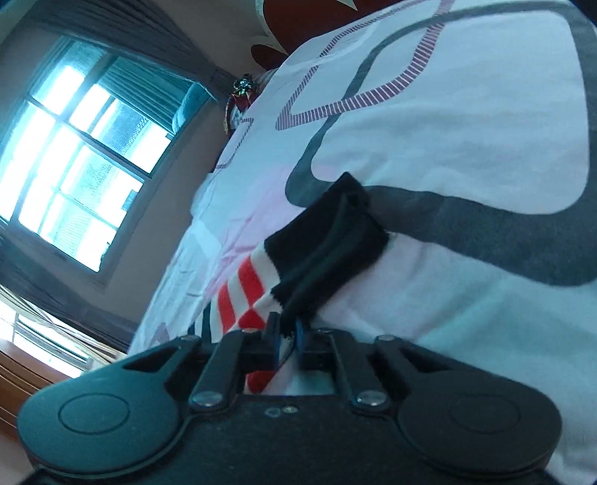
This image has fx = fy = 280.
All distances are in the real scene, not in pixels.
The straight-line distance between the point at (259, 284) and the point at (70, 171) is 7.2 feet.
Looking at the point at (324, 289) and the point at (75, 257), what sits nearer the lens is the point at (324, 289).
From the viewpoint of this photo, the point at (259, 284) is 0.6 feet away.
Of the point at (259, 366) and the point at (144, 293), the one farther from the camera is the point at (144, 293).
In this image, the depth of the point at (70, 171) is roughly 4.9 feet.
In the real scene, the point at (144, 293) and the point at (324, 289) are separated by 6.8 feet, point to point.
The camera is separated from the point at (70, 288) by 5.1 feet.
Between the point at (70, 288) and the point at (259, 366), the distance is 7.2 feet.
